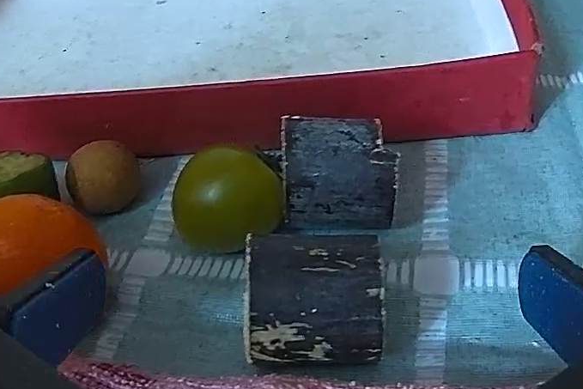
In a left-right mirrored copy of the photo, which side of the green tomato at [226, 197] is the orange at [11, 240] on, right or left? right
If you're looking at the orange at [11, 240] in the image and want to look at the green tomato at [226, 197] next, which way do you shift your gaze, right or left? right
